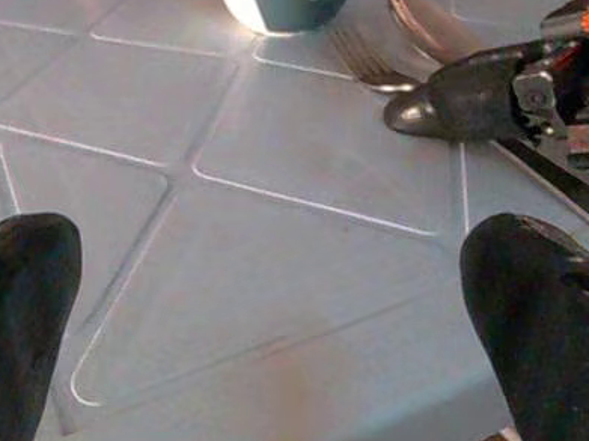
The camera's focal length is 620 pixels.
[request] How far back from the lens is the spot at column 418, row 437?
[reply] Depth: 165 mm.
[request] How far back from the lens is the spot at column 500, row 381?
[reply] Depth: 91 mm.
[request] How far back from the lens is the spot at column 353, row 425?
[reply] Depth: 153 mm.
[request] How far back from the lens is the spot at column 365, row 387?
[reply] Depth: 162 mm.
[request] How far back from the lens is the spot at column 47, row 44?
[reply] Depth: 328 mm.
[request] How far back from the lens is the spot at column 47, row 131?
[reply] Depth: 256 mm.
